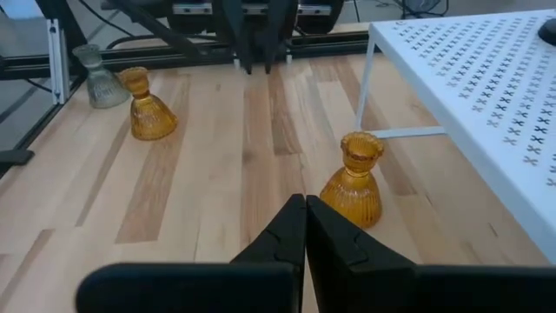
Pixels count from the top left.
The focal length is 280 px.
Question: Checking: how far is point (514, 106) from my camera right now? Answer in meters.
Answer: Estimated at 0.179 m.

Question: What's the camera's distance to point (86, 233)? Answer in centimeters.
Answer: Roughly 30.1 cm.

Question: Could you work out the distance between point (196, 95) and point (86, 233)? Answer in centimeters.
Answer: Estimated: 28.1 cm.

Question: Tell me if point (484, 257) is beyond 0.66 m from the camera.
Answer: No

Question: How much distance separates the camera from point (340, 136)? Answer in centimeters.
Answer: Roughly 39.8 cm.

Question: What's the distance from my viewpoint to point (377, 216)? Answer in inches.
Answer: The camera is 11.3 in from point (377, 216).

